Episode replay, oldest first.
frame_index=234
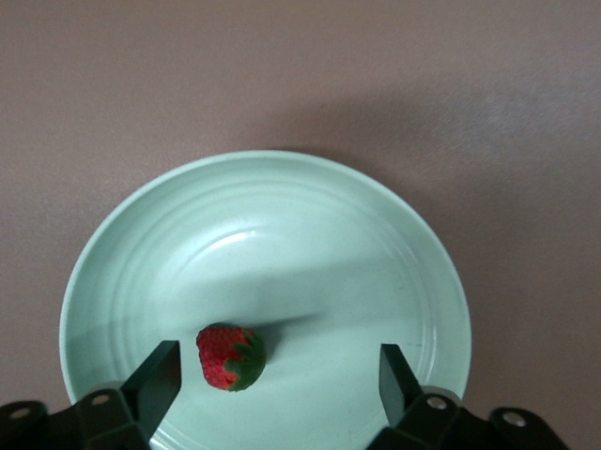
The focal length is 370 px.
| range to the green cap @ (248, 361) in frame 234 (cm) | 17.5 |
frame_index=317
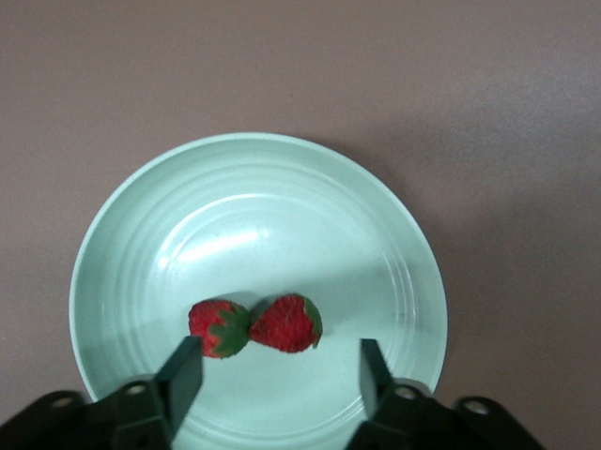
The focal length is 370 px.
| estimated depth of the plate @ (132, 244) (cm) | 20.3 |
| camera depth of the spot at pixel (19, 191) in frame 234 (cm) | 18.5 |
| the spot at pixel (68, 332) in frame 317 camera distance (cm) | 22.3 |
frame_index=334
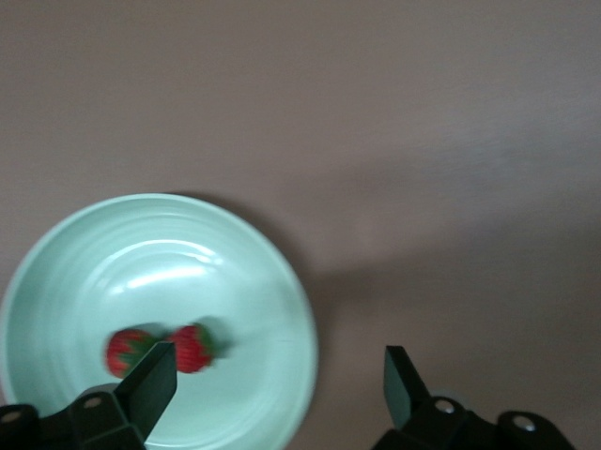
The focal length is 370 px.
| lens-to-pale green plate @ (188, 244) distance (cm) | 24.3 |
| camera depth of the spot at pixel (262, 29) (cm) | 24.3 |
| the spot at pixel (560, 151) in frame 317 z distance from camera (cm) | 19.5 |
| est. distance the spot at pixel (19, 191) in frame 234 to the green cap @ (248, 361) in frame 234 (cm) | 14.7 |
